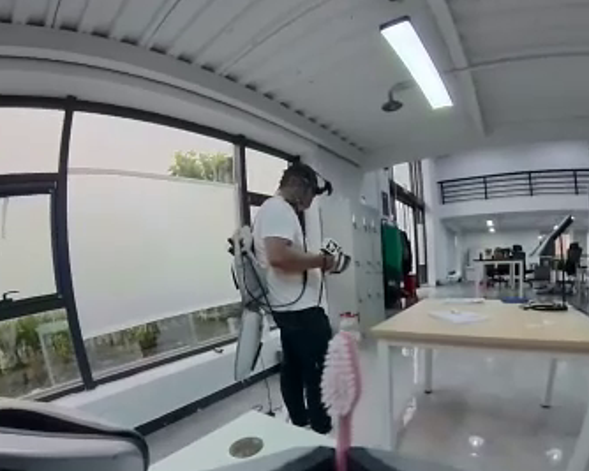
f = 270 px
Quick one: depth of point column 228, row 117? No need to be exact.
9 feet
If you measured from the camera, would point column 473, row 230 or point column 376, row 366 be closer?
Point column 376, row 366
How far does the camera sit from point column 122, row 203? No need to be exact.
7 feet
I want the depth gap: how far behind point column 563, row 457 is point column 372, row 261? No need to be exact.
9 feet
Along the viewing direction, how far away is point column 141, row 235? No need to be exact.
7 feet
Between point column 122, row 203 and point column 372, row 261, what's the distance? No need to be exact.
9 feet
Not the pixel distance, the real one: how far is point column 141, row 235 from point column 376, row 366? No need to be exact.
8 feet
